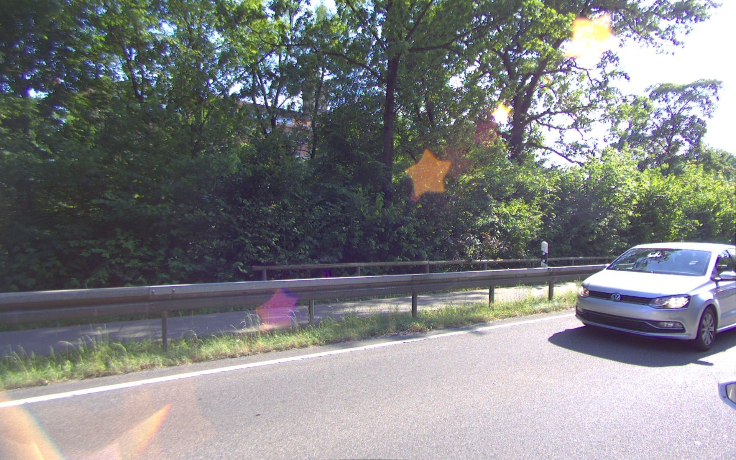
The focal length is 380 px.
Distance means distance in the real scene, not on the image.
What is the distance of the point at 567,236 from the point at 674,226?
264 inches

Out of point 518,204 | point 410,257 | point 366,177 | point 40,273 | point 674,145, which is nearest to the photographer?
point 40,273

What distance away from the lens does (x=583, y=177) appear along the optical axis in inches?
598

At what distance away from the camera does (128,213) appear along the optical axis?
743cm

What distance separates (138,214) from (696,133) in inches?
1560

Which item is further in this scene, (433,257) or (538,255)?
(538,255)

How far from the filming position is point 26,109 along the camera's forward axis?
10.5 m

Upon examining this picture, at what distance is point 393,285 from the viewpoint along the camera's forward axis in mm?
6481

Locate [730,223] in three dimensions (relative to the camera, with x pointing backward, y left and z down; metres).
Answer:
(-22.29, -21.21, -0.53)

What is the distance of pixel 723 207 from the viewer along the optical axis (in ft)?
72.5

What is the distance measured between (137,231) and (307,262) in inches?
139

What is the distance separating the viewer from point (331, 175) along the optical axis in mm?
14504

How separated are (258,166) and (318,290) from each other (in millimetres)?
3724

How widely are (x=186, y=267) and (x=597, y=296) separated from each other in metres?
9.34

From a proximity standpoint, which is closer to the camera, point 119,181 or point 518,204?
point 119,181

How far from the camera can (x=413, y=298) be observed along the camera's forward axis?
8719 millimetres

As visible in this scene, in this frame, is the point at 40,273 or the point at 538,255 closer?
the point at 40,273

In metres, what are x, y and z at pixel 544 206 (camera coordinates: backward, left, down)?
(-16.01, -7.39, -1.09)

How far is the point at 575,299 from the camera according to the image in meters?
8.78

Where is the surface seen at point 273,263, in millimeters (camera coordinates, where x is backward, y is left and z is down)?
(-8815, 2286, 680)

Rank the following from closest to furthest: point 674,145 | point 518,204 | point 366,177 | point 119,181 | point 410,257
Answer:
1. point 119,181
2. point 410,257
3. point 366,177
4. point 518,204
5. point 674,145

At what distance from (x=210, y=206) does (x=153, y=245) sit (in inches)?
54.2

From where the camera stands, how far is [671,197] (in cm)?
1779
